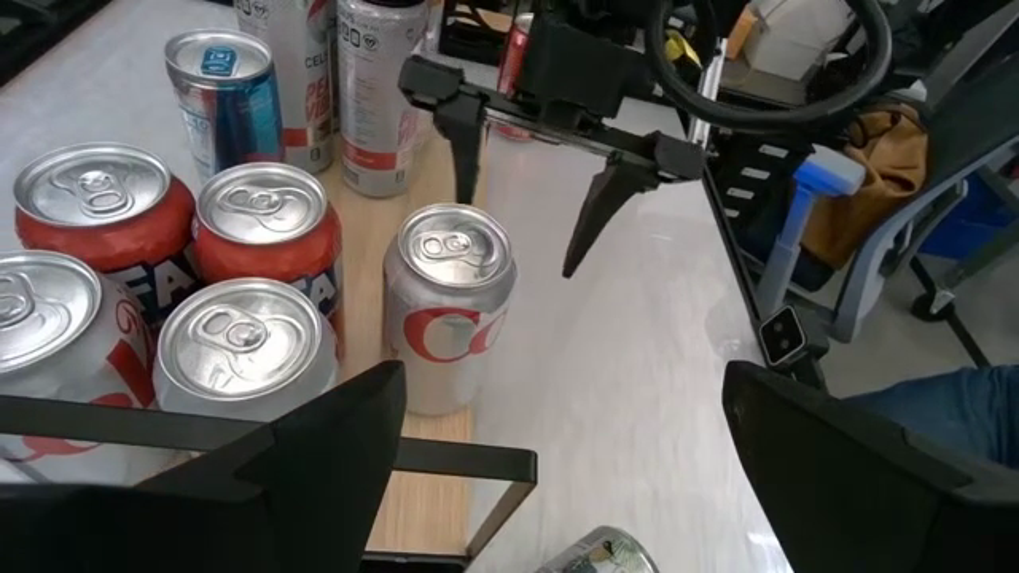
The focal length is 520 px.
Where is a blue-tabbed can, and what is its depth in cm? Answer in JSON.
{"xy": [220, 70], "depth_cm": 26.6}
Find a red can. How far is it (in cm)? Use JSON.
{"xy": [266, 233], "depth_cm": 22.3}
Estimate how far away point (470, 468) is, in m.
0.163
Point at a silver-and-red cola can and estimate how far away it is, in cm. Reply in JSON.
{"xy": [451, 268], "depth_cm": 23.4}
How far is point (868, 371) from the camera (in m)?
1.702
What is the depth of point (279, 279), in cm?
22.4
